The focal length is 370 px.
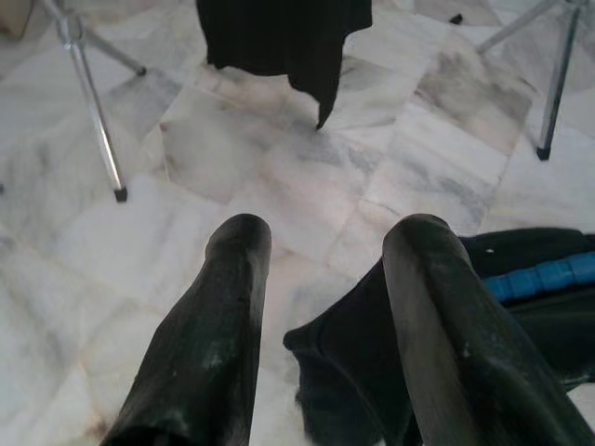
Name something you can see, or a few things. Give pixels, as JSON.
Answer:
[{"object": "black cloth", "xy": [343, 352]}]

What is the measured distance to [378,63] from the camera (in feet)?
3.678

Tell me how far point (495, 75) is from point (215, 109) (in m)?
0.829

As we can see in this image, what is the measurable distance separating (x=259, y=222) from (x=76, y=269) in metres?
0.854

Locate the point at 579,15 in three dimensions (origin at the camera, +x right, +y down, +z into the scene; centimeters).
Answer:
(59.7, -45.5, 80.3)

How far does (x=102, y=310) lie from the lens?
29.98 inches

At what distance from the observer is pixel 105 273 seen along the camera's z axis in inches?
31.49

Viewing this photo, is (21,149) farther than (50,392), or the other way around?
(21,149)

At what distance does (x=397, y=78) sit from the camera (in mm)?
1092

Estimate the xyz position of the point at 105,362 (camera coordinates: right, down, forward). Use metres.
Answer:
(-0.381, 0.266, 0.714)

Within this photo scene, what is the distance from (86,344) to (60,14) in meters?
0.642

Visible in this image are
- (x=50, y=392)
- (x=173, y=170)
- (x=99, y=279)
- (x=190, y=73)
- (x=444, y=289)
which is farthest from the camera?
(x=190, y=73)

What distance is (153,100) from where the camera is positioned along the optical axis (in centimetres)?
103.5

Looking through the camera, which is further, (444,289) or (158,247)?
(158,247)

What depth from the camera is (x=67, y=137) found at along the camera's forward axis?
965 mm

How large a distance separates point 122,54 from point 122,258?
52.6cm

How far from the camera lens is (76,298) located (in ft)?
2.533

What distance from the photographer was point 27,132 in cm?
97.3
